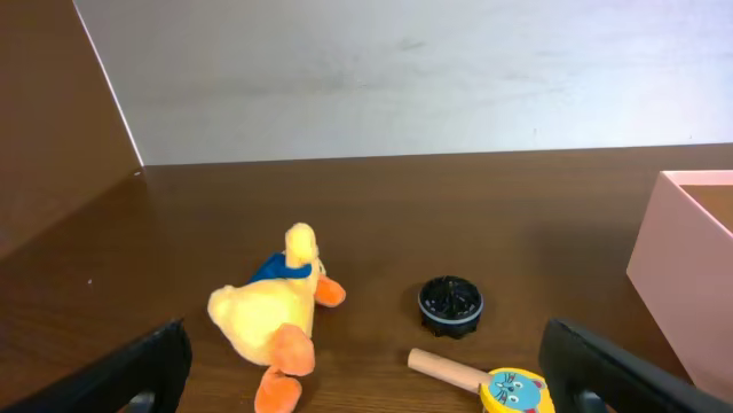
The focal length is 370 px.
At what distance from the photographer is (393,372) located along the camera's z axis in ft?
0.915

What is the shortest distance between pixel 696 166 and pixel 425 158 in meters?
0.365

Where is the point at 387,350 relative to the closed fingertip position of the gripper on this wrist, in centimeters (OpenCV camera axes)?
(1.6, 8.0, 20.1)

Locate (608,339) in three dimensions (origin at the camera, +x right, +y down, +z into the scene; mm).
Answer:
(185, 101, 283)

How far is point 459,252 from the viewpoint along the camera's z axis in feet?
1.282

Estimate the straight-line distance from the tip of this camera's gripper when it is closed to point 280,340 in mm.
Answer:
183

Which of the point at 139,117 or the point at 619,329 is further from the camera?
the point at 139,117

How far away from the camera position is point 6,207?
482 millimetres

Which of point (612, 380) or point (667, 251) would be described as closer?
point (612, 380)

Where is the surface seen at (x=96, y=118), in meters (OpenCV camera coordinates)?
(-0.459, -0.150, 0.621)

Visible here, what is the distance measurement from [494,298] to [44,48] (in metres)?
0.700

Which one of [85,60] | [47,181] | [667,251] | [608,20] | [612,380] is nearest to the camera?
[612,380]

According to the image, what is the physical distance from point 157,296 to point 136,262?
8.5 centimetres

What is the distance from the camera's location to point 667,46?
494 millimetres

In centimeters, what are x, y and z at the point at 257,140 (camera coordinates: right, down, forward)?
(-19.5, -11.8, 65.3)

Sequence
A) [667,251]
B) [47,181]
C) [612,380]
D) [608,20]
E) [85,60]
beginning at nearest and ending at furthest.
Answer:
[612,380]
[667,251]
[608,20]
[47,181]
[85,60]

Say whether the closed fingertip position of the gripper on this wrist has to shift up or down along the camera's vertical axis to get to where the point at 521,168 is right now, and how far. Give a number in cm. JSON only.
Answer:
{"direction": "up", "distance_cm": 9.1}

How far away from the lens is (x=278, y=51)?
1.873ft

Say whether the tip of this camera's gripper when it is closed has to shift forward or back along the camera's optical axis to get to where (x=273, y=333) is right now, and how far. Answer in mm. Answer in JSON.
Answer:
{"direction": "forward", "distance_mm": 169}

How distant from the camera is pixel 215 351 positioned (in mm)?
312

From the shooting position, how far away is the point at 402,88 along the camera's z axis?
1.877 feet

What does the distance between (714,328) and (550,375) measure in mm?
219

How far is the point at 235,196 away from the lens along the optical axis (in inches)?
22.15

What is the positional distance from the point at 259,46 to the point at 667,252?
568 mm

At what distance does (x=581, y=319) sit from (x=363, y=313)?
0.595ft

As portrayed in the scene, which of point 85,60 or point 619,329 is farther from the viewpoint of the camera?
point 85,60

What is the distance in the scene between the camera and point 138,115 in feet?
2.176
